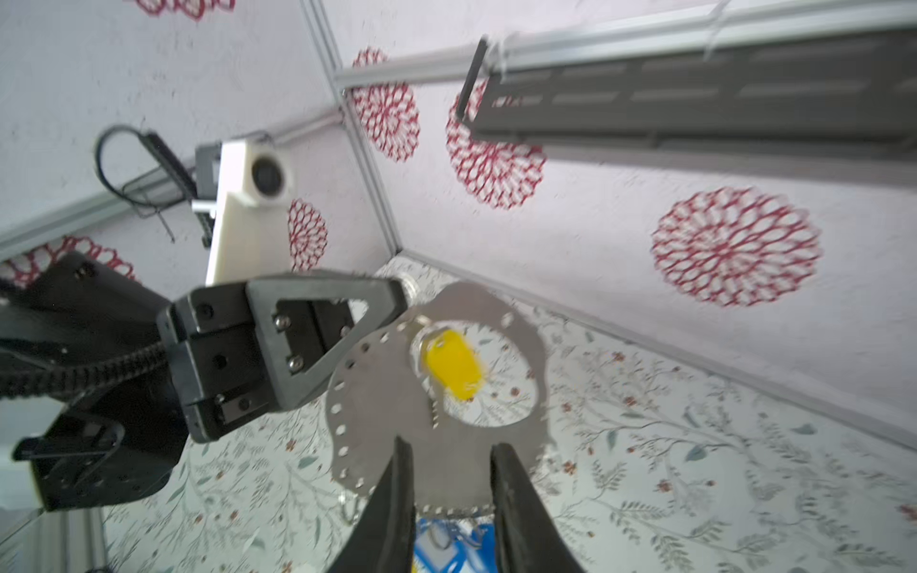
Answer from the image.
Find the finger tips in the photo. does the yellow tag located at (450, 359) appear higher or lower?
Higher.
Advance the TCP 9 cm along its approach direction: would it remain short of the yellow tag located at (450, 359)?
no
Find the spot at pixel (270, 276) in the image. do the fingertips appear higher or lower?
Lower.
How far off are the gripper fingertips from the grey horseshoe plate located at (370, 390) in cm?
Roughly 5.5 cm.
